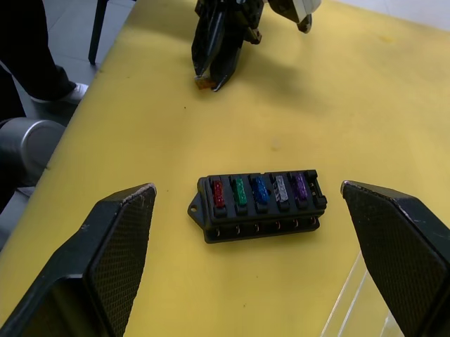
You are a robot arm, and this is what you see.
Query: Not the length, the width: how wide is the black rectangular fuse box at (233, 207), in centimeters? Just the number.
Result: 5
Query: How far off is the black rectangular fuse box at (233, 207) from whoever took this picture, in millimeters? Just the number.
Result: 190
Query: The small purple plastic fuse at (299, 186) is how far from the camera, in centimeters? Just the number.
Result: 20
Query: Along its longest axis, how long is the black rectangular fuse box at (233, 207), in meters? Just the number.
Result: 0.10
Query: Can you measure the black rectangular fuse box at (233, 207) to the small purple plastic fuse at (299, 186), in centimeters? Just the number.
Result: 5
